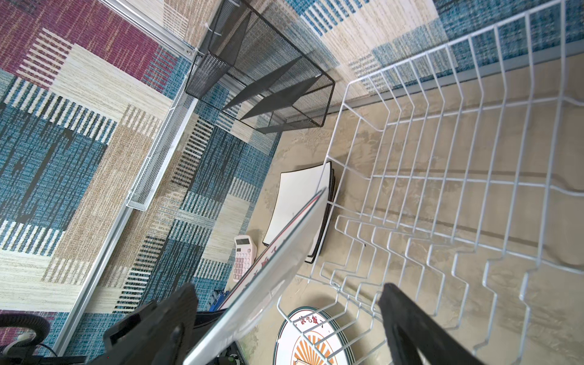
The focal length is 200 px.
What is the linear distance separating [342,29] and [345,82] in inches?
5.92

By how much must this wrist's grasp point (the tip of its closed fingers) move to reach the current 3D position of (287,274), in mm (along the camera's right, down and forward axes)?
(0, 18, 65)

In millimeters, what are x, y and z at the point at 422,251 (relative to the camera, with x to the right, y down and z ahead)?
(215, 107, 329)

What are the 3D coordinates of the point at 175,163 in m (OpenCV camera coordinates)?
(-0.401, -0.055, 0.726)

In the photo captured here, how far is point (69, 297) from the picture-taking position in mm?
600

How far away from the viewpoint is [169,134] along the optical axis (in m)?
0.657

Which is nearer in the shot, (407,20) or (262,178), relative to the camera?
(407,20)

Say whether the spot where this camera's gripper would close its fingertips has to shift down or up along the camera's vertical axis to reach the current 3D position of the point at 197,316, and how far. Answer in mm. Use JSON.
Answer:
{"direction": "down", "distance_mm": 88}

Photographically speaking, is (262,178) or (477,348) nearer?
(477,348)

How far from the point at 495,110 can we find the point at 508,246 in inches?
7.69

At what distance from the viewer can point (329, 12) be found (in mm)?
408

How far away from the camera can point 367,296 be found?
0.371 meters

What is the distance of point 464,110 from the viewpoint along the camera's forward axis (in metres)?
0.354

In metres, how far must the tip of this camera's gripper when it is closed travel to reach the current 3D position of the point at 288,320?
0.301

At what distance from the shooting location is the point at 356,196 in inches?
18.28

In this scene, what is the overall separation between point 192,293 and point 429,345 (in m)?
0.092

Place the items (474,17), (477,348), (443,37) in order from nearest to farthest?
(477,348), (474,17), (443,37)

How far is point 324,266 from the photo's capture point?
1.528 feet

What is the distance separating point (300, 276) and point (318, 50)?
52.1cm

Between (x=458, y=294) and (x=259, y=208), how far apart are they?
24.39 inches

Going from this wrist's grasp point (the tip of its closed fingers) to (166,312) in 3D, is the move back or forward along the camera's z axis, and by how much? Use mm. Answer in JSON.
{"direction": "back", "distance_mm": 20}

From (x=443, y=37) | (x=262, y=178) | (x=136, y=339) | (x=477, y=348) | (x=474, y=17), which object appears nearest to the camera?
(x=136, y=339)

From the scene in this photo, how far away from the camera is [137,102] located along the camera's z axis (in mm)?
654

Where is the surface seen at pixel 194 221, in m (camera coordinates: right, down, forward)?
(-0.358, 0.146, 0.778)

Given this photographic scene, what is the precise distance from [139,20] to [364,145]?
2.461 feet

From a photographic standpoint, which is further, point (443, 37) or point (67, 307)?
point (67, 307)

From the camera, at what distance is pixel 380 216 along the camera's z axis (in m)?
0.404
